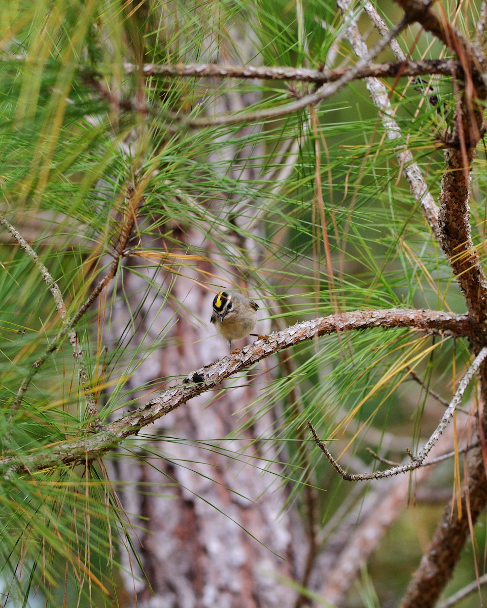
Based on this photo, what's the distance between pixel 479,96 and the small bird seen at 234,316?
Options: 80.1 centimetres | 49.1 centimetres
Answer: 49.1 centimetres
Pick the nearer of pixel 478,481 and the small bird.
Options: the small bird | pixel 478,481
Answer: pixel 478,481
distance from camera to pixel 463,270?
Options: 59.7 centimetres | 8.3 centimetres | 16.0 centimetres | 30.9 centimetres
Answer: 59.7 centimetres
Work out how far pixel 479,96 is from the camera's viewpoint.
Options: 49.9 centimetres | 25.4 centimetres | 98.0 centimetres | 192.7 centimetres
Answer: 49.9 centimetres
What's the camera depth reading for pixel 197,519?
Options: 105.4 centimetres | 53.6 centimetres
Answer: 105.4 centimetres
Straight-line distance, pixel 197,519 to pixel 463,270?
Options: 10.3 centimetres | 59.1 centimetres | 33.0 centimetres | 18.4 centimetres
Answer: 59.1 centimetres
